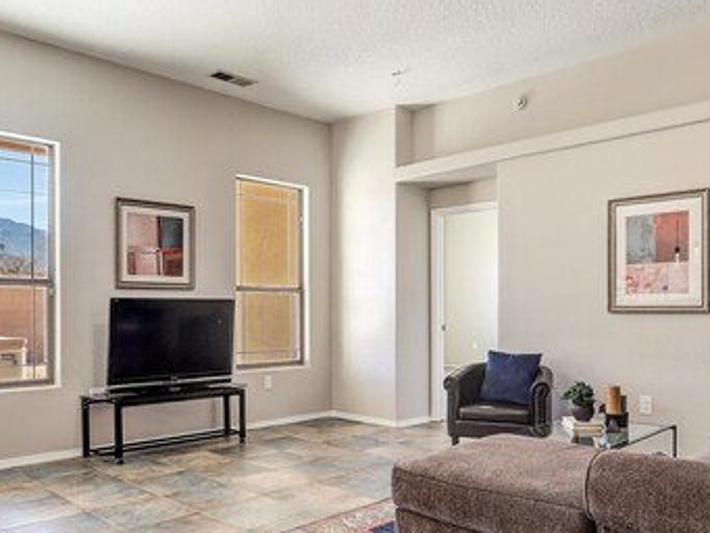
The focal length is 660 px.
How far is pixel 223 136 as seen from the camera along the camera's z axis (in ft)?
19.5

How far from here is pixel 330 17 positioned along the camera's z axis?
4444 millimetres

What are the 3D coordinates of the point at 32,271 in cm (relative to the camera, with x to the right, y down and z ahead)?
(-238, 5, 479)

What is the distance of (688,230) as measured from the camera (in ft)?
15.0

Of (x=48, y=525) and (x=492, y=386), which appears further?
(x=492, y=386)

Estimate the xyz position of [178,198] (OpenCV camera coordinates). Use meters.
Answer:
(-1.50, -0.56, 5.56)

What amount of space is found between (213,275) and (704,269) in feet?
12.6

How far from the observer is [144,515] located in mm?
3456

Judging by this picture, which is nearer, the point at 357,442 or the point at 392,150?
the point at 357,442

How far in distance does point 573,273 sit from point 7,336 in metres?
4.24

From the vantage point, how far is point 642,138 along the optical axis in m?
4.83

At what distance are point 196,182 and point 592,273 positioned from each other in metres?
3.33

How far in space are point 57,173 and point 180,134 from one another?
3.68 ft

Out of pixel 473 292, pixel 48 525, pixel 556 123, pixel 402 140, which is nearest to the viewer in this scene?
pixel 48 525

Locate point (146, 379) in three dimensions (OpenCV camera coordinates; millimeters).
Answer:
(-1605, 880, 4978)

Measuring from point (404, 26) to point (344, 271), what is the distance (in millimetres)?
2716

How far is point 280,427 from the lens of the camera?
6001mm

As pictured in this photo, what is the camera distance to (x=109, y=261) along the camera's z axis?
16.8ft

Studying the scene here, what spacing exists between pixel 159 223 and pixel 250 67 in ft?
4.79

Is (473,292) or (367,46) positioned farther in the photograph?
(473,292)

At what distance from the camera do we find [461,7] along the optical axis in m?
4.30

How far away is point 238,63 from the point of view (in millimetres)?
5223

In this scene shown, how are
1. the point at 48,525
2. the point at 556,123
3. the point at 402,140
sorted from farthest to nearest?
the point at 402,140, the point at 556,123, the point at 48,525
